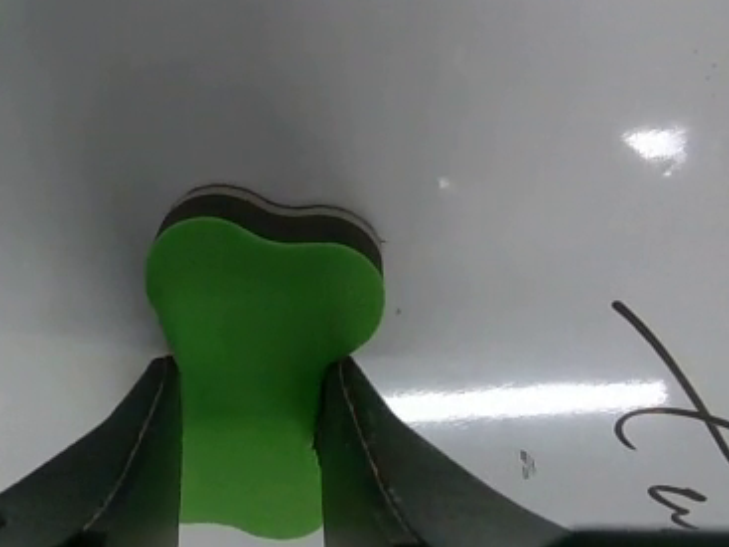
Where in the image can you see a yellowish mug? no yellowish mug in view
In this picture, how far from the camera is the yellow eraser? no yellow eraser in this image
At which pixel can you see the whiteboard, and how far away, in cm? x=20, y=38, 12.4 centimetres
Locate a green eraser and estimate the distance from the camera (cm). x=263, y=297, 13.3 centimetres
